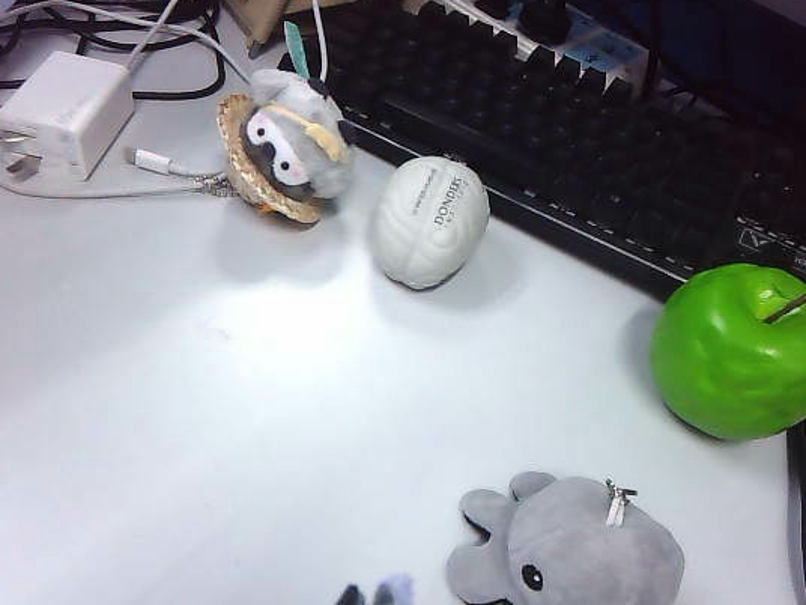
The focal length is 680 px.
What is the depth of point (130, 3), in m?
0.467
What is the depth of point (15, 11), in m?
0.428
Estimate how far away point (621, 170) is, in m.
0.402
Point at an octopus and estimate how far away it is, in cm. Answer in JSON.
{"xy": [576, 583], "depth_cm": 22.5}
